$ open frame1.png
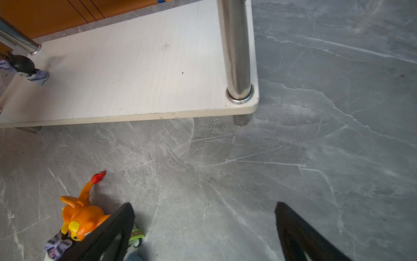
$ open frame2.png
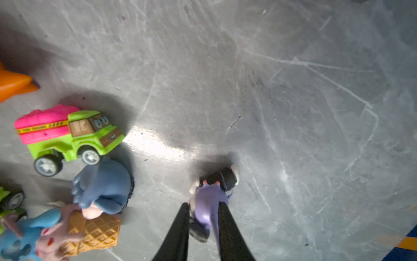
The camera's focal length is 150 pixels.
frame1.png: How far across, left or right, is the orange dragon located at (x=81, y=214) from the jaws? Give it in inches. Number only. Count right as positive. -6.5
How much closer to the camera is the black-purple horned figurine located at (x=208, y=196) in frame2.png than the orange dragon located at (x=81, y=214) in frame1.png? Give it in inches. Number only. 3.2
